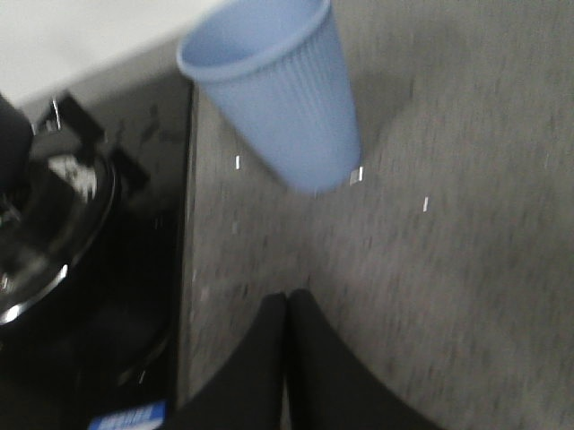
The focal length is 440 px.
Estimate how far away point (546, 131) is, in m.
0.23
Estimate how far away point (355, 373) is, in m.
0.08
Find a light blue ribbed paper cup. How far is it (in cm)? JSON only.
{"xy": [265, 58], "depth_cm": 17.3}
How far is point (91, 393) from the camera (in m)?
0.24
